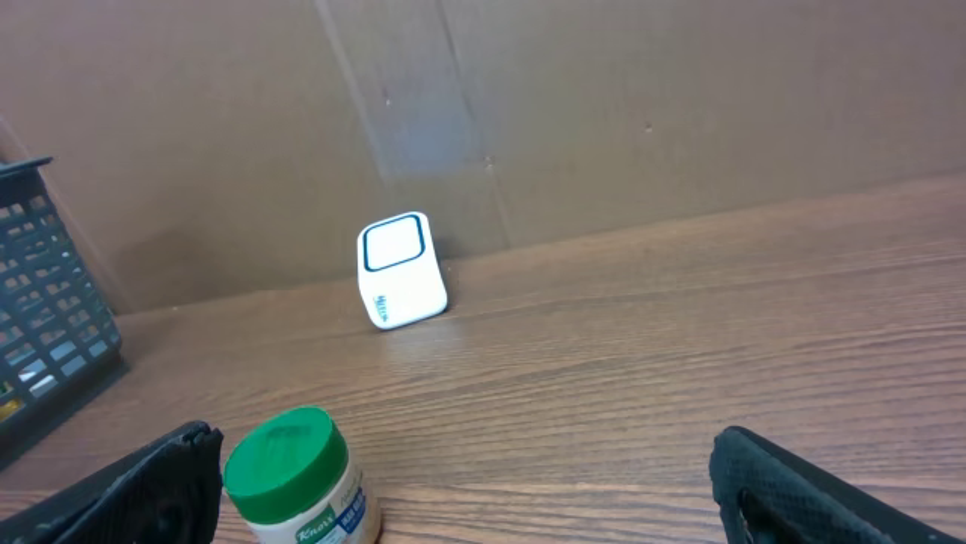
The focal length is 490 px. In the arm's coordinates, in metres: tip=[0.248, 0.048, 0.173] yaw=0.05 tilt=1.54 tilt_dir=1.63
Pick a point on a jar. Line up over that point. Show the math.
Jar: at (299, 493)
Where the gripper would land: below the picture
Offset right in the picture ≈ -0.132 m
Offset up in the picture ≈ 0.107 m
Picture right, in the arm's axes = (cos(yaw), sin(yaw)) = (cos(0.05), sin(0.05)) = (0.999, 0.050)
Picture up, in the arm's axes = (-sin(yaw), cos(yaw)) = (-0.050, 0.999)
Move = offset right * picture right + offset up * picture up = -0.132 * (0.999, 0.050) + 0.107 * (-0.050, 0.999) = (-0.137, 0.100) m
Goal = tip + move = (0.248, 0.048) + (-0.137, 0.100) = (0.111, 0.148) m
Length of the move = sqrt((-0.137)^2 + 0.100^2) = 0.170 m
Lined up before the move (within 0.02 m)? 0.170 >= 0.02, so no
